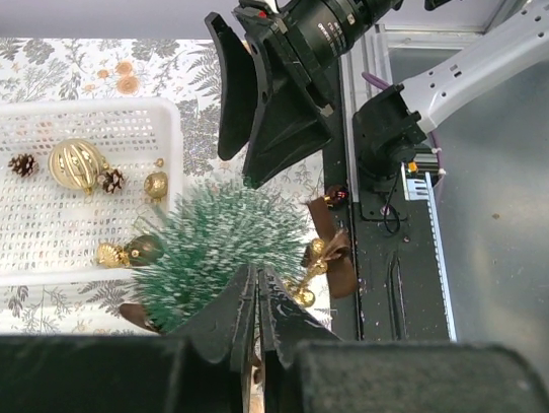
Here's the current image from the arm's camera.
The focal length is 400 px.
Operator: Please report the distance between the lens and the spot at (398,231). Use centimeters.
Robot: 60.3 cm.
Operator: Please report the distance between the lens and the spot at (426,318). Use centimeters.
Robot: 55.2 cm.
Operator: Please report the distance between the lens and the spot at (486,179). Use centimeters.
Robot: 65.3 cm.
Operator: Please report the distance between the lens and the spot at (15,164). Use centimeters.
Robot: 59.9 cm.
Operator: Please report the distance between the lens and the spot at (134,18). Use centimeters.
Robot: 76.2 cm.
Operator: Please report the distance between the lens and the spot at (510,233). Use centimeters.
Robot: 61.4 cm.
